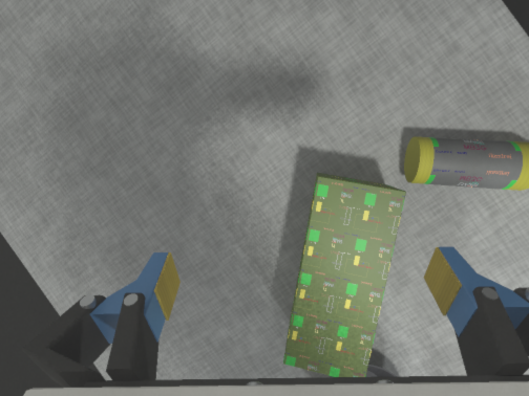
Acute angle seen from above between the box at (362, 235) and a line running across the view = 81 degrees
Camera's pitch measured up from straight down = 12 degrees
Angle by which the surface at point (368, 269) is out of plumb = 90 degrees
